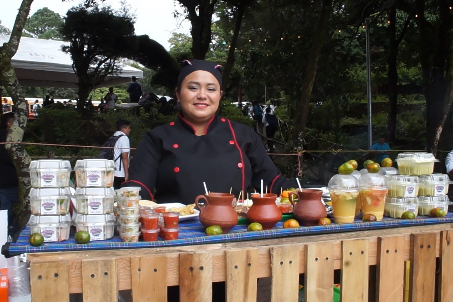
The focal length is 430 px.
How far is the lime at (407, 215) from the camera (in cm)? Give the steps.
Edge pixels: (401, 215), (415, 215)
Real size ≈ 7.1 cm
Apparent size = 415 - 401 = 14 px
Distance = focal length * real size / apparent size = 430 * 7.1 / 14 = 218.1 cm
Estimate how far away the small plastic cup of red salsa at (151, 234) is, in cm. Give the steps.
Edge pixels: (140, 230), (159, 230)
Real size ≈ 7.9 cm
Apparent size = 159 - 140 = 19 px
Distance = focal length * real size / apparent size = 430 * 7.9 / 19 = 178.8 cm
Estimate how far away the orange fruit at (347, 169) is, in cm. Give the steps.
Edge pixels: (338, 168), (354, 168)
Real size ≈ 8.2 cm
Apparent size = 354 - 338 = 16 px
Distance = focal length * real size / apparent size = 430 * 8.2 / 16 = 220.4 cm
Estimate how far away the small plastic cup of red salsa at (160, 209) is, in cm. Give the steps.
Edge pixels: (152, 209), (165, 209)
Real size ≈ 6.2 cm
Apparent size = 165 - 152 = 13 px
Distance = focal length * real size / apparent size = 430 * 6.2 / 13 = 205.1 cm
